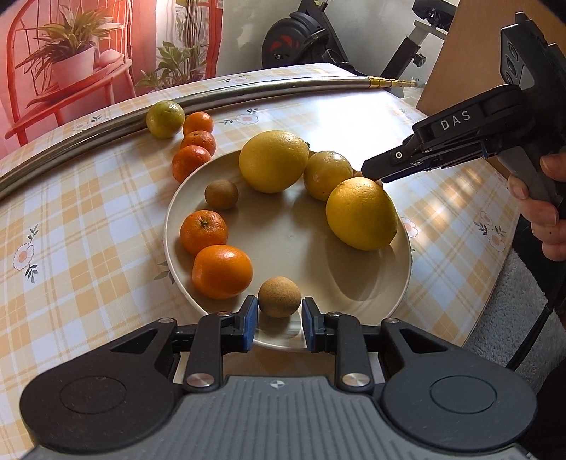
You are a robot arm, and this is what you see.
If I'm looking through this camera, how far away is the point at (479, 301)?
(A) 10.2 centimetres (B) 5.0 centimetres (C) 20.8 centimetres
(C)
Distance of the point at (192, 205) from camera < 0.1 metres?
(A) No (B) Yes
(A)
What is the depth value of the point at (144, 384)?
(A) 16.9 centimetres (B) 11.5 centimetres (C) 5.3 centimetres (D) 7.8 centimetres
(C)
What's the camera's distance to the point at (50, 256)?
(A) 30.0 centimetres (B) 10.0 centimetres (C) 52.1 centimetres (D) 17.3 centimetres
(D)
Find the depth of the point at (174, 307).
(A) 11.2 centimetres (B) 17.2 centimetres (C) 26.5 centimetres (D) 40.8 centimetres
(B)
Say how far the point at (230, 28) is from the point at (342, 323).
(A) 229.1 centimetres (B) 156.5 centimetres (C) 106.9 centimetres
(B)
